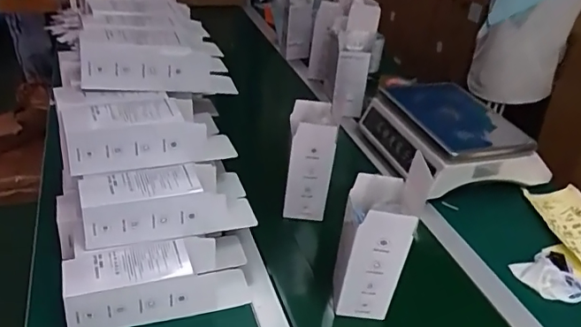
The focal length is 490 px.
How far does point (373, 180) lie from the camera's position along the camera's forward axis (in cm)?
66.1

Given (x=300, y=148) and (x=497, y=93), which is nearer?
(x=300, y=148)

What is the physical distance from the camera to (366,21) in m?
1.12

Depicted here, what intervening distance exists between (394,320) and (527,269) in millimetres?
253

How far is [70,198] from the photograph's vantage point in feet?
2.42

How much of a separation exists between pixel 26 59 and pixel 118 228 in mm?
1870

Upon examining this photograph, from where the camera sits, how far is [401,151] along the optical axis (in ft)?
3.28

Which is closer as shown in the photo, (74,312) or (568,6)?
(74,312)

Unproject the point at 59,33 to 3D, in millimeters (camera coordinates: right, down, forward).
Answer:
(-695, -393, 1458)

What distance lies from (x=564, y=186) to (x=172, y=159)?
2.465 feet

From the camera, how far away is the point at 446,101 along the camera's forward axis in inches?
40.34

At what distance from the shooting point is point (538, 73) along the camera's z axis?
4.241 ft

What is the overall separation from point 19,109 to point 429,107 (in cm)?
167.6

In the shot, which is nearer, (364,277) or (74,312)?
(74,312)

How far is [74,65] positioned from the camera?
0.79 metres

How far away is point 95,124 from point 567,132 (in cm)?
130.0

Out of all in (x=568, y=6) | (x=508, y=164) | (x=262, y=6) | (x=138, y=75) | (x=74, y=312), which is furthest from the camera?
(x=262, y=6)

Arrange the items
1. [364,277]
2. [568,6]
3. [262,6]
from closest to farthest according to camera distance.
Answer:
[364,277], [568,6], [262,6]

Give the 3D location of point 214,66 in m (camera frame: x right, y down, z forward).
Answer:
(-0.131, -0.167, 0.847)

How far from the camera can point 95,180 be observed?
659 millimetres

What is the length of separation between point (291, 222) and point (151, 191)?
29.1 centimetres

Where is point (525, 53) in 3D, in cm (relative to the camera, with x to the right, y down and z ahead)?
(55.4, -25.9, 120.0)

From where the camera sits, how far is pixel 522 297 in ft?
2.50
